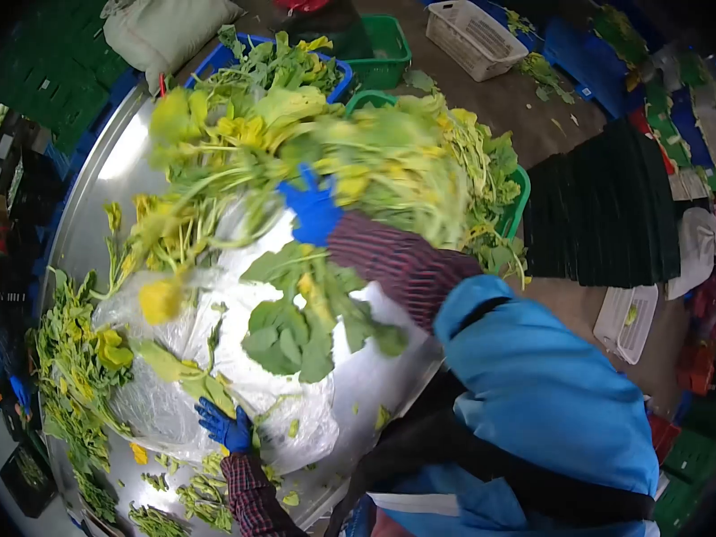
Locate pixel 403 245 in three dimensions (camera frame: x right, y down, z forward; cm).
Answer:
(6.1, -3.1, 36.8)

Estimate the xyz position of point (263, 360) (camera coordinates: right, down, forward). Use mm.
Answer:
(-182, 177, 492)

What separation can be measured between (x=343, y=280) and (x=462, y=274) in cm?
22.5

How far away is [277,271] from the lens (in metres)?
0.475

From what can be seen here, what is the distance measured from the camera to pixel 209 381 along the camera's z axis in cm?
48.7

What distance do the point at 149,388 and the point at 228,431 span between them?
0.246 m

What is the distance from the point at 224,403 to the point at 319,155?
533mm

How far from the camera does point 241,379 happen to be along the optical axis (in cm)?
49.5

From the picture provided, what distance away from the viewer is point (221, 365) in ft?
1.614

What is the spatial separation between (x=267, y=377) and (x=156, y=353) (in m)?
0.262

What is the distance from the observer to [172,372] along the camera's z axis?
466 millimetres

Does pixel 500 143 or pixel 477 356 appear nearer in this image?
pixel 477 356

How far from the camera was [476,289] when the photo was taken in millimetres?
276

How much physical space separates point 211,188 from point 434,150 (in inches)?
16.77

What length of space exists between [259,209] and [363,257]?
226 mm

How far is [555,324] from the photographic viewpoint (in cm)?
18.9

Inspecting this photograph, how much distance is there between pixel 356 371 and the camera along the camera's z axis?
1.672 ft

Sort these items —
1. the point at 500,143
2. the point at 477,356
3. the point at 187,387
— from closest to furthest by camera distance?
the point at 477,356, the point at 187,387, the point at 500,143

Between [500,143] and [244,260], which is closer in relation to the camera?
[244,260]

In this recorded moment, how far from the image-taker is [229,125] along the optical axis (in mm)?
426

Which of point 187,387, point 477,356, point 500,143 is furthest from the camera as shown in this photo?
point 500,143

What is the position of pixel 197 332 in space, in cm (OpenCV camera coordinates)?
(-33.6, 13.1, 49.6)
